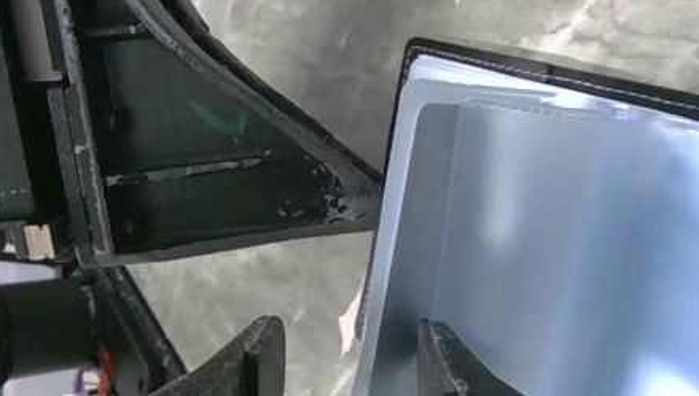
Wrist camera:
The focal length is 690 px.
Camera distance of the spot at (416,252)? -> Roughly 14.3 centimetres from the viewpoint.
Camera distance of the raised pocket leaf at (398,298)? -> Roughly 14.4 centimetres from the viewpoint.
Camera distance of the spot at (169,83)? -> Roughly 19.6 centimetres from the viewpoint.
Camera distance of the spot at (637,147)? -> Roughly 15.3 centimetres from the viewpoint.
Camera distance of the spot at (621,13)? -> Roughly 16.3 centimetres from the viewpoint.
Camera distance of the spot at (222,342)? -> Roughly 34.5 centimetres from the viewpoint.
